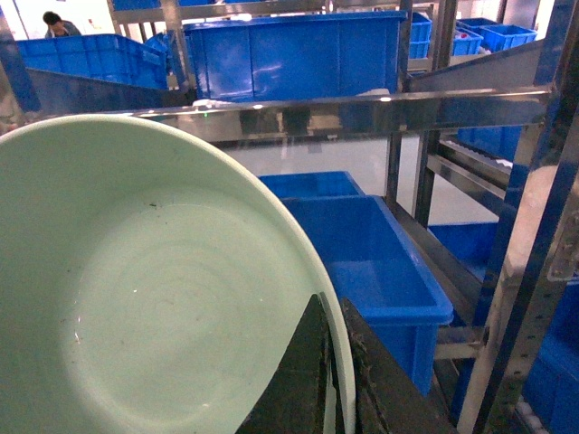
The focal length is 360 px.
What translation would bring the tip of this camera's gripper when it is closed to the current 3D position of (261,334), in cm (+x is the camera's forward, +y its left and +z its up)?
(1.0, 2.0, -1.1)

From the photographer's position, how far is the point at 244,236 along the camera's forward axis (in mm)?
107

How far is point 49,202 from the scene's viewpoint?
10.5 centimetres

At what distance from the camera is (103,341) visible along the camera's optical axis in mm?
121

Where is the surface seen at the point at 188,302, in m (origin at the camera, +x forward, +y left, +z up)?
(0.118, 0.035, -0.025)

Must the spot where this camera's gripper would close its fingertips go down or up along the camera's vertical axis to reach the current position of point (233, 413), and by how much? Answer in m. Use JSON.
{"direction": "down", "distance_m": 0.036}

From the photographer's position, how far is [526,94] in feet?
1.45

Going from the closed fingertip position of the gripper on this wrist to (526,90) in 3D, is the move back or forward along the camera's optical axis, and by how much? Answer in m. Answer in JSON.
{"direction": "forward", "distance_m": 0.342}

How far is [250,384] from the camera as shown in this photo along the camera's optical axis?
111mm

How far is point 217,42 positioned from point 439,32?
0.61 metres

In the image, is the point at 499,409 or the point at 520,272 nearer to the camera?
the point at 520,272

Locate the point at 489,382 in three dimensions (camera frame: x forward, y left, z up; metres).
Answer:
(0.727, -0.388, -0.320)

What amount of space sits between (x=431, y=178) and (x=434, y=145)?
0.352 ft

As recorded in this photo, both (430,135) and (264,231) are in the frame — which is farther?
(430,135)

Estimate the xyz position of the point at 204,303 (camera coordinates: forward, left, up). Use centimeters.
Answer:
(11.7, 3.0, -2.5)

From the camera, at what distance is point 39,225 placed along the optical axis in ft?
0.36

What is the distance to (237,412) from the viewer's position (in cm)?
11.0

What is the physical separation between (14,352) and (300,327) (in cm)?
9.8

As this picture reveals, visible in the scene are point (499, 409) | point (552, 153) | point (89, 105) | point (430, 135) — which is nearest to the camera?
point (552, 153)

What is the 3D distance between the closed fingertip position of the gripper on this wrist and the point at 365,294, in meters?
0.70

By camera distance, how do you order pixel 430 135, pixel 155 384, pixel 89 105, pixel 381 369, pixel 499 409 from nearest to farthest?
pixel 381 369 → pixel 155 384 → pixel 89 105 → pixel 499 409 → pixel 430 135

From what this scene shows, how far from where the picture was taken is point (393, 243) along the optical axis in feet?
2.25

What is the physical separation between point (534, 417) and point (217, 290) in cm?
106.8

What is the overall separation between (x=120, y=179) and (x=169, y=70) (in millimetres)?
1157

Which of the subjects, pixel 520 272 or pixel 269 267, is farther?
pixel 520 272

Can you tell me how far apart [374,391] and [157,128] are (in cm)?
6.8

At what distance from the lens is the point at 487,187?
2.719ft
